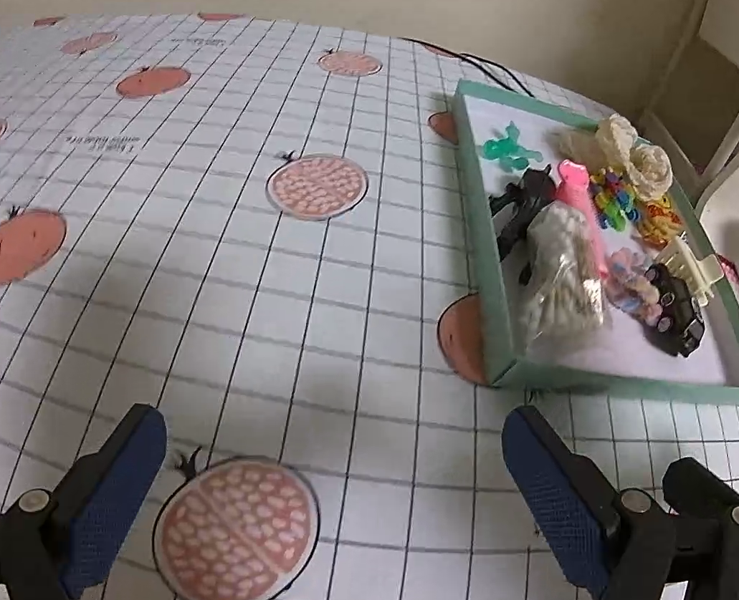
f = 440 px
### Quick one: depth of the spot at (657, 366) in centimeters?
21.6 cm

### Which is nearer to the camera, would you say: the spot at (413, 544) or the spot at (254, 593)?
The spot at (254, 593)

### Estimate how far the spot at (345, 11) lies from the spot at (146, 133) in the physical scene. (Unit: centimeters)
31.7 cm

### closest to cam between the spot at (91, 544) and the spot at (224, 175)?
The spot at (91, 544)

### Depth to the spot at (345, 11), please. (Unit: centimeters)
43.8 cm

### At what distance from the camera does the spot at (146, 133) appear in centimeters?
25.7 cm

